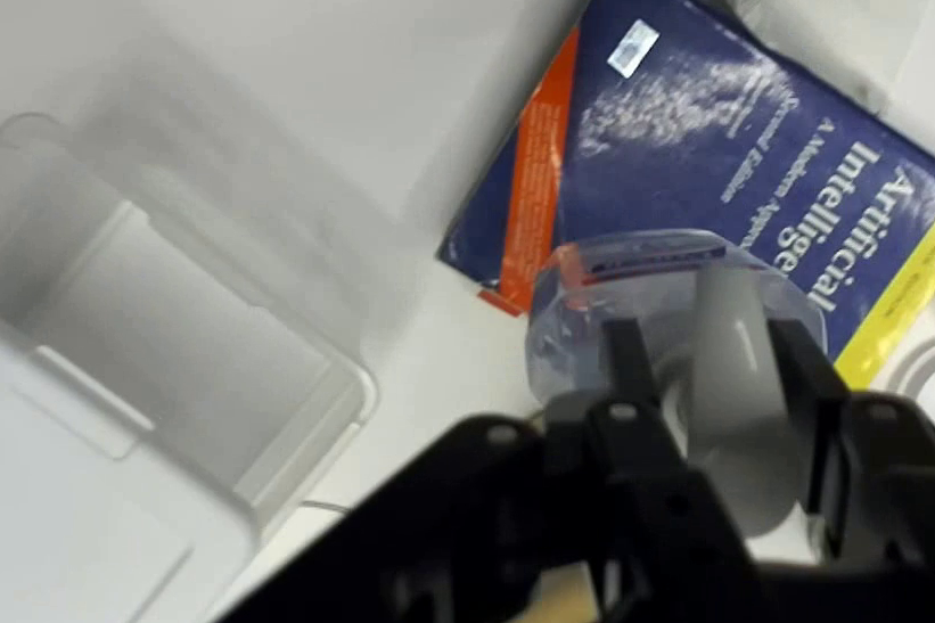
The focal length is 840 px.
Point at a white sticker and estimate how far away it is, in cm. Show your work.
Location: (640, 39)
Edge pixels: (617, 71), (649, 26)
Size in the image = sqrt((649 - 617)**2 + (71 - 26)**2) = 55 px
Actual size ~ 2.7 cm
Distance = focal length * actual size / size in the image = 840 * 2.7 / 55 = 41.2 cm
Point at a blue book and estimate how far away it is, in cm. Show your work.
Location: (681, 132)
Edge pixels: (526, 106), (896, 345)
Size in the image = sqrt((896 - 526)**2 + (345 - 106)**2) = 440 px
Actual size ~ 24.1 cm
Distance = focal length * actual size / size in the image = 840 * 24.1 / 440 = 46.0 cm
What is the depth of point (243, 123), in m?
0.467
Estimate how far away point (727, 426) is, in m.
0.156
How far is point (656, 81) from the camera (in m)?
0.428
